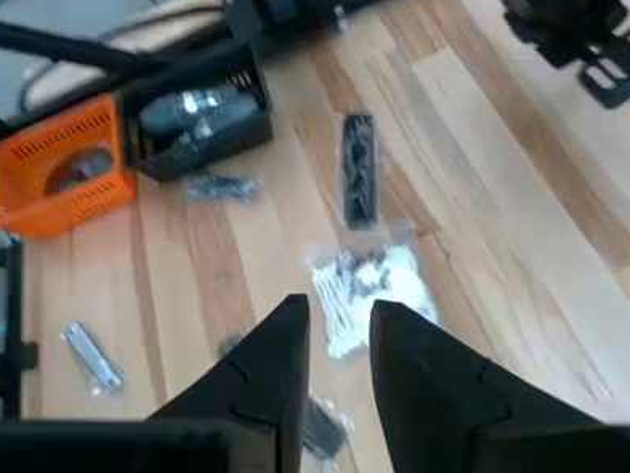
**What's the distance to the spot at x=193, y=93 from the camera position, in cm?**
53.2 centimetres

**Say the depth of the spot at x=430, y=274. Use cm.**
41.8 centimetres

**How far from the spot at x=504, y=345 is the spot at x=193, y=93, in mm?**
379 millimetres

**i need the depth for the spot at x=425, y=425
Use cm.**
7.4 centimetres

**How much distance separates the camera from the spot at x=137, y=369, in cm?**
44.5 centimetres

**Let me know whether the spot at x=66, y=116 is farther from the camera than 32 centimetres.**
yep

